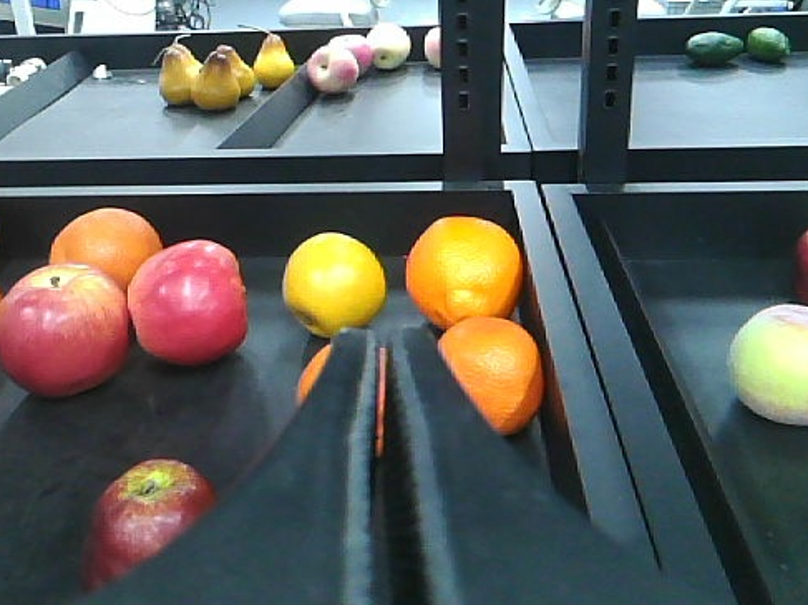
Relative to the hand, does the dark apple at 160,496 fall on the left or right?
Left
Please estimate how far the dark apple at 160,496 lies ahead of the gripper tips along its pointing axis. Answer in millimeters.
~217 millimeters
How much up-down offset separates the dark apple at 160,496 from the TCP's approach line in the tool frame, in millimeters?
212 millimeters down
